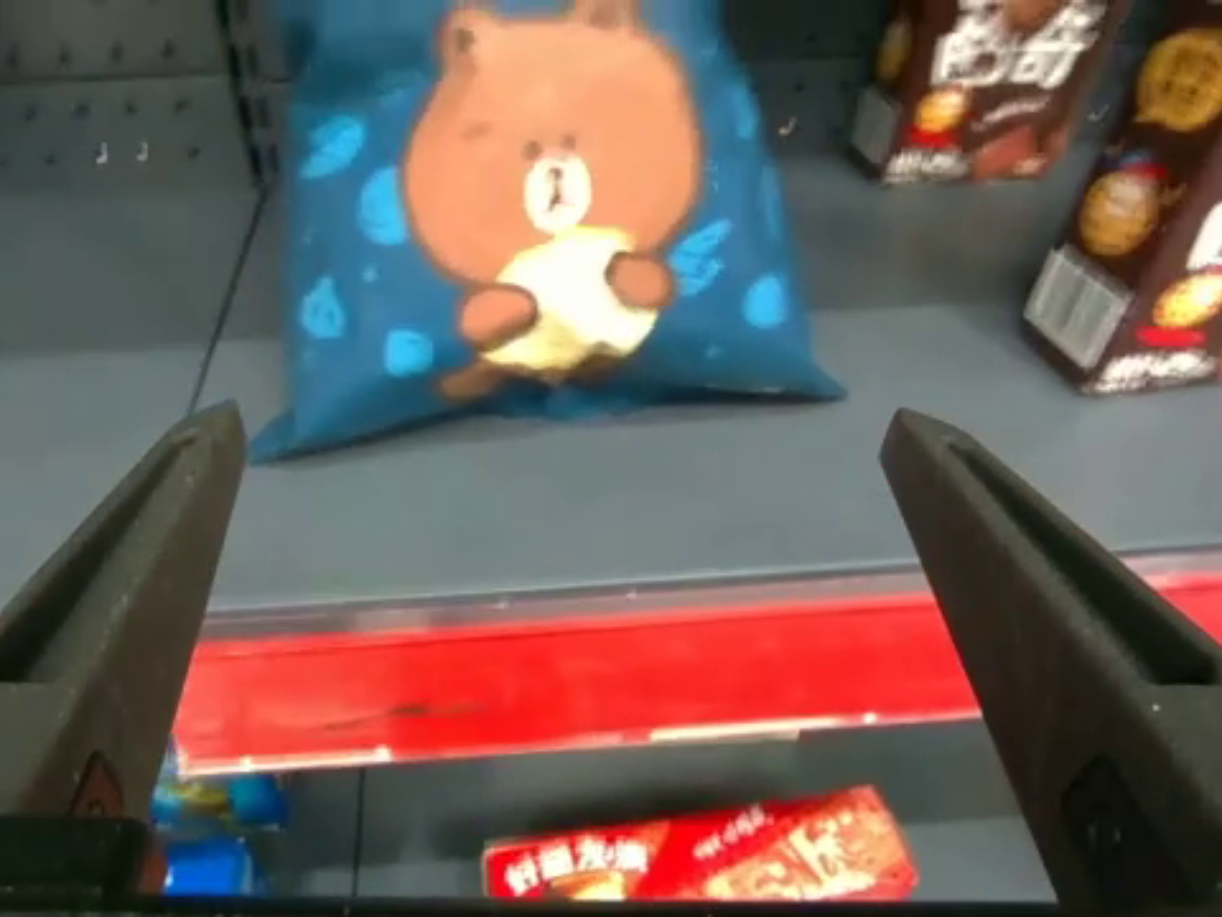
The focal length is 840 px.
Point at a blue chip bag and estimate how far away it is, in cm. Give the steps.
Position in the image: (546, 258)
Endpoints: (292, 229), (778, 175)
Apparent size = √((778 − 292)² + (229 − 175)²) = 489 px
Real size ≈ 15.1 cm
Distance from the camera = focal length × real size ÷ apparent size = 840 × 15.1 ÷ 489 = 25.9 cm
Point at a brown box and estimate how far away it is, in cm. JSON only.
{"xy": [1179, 296], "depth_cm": 26.7}
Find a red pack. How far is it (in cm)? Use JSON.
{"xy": [810, 849], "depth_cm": 47.5}
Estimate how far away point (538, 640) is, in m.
0.234
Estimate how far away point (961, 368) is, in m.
0.307
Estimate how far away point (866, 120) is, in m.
0.419
